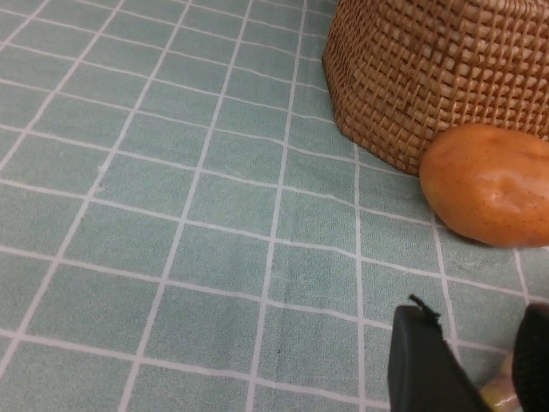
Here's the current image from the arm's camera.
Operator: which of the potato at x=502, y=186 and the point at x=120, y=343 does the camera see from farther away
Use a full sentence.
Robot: In this photo, of the potato at x=502, y=186 and the point at x=120, y=343, the more distant one is the potato at x=502, y=186.
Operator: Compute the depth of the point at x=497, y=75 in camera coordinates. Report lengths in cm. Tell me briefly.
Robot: The point at x=497, y=75 sits 29.2 cm from the camera.
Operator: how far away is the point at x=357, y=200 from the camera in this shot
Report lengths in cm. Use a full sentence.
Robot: From where the picture was taken, the point at x=357, y=200 is about 31.2 cm away.
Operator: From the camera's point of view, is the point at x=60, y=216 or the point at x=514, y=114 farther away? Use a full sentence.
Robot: Between the point at x=514, y=114 and the point at x=60, y=216, the one lying at greater depth is the point at x=514, y=114.
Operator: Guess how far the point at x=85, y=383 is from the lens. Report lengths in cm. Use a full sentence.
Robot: The distance between the lens and the point at x=85, y=383 is 20.2 cm.
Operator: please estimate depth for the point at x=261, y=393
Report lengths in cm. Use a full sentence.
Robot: The distance from the camera to the point at x=261, y=393 is 21.4 cm.
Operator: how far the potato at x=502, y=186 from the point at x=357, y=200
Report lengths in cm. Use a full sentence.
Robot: The actual distance between the potato at x=502, y=186 and the point at x=357, y=200 is close to 8.1 cm.
